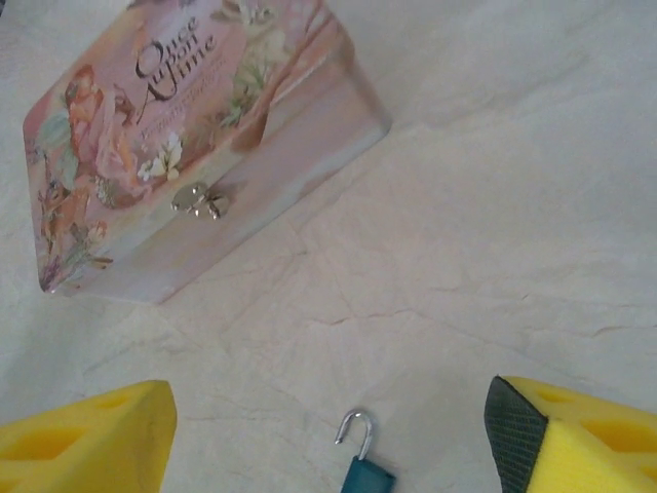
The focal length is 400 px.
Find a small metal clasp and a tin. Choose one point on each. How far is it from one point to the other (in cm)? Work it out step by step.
Small metal clasp: at (202, 200), depth ≈ 23.6 cm
Tin: at (155, 135), depth ≈ 24.6 cm
Gap in the image plane ≈ 5.3 cm
Depth gap = 24.6 − 23.6 = 1.0 cm
Distance = √(gap in the image plane² + depth gap²) = √(5.3² + 1.0²) = 5.4 cm
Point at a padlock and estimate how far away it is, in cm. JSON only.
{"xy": [364, 476], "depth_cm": 21.6}
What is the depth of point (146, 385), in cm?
8.6
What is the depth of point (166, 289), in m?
0.315
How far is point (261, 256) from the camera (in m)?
0.292
